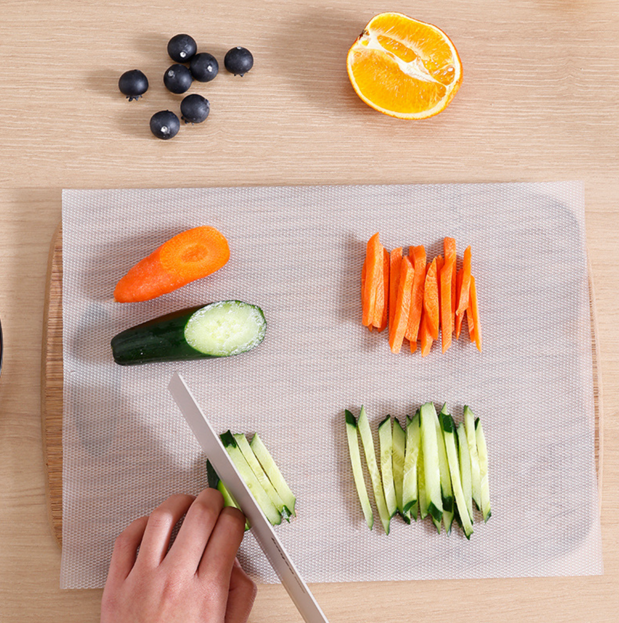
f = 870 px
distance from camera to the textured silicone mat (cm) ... 55.5
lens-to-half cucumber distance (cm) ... 53.1
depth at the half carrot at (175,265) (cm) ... 53.7
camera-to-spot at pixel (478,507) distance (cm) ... 54.3
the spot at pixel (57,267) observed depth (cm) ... 55.5
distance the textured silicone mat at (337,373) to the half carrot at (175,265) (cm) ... 12.3
